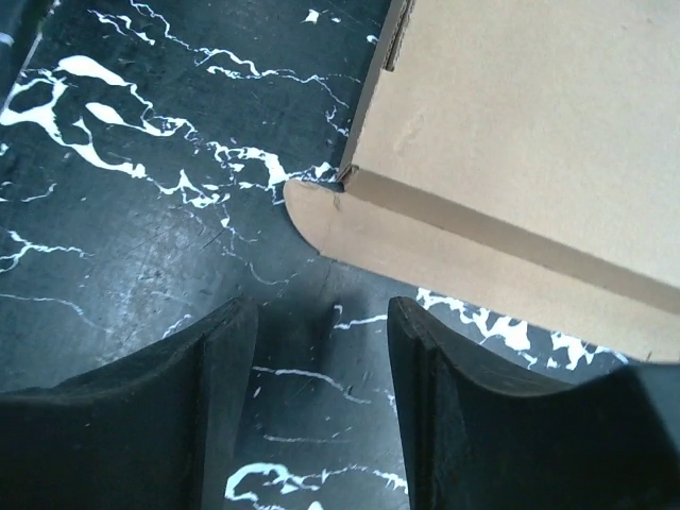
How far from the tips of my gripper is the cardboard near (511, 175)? 94 mm
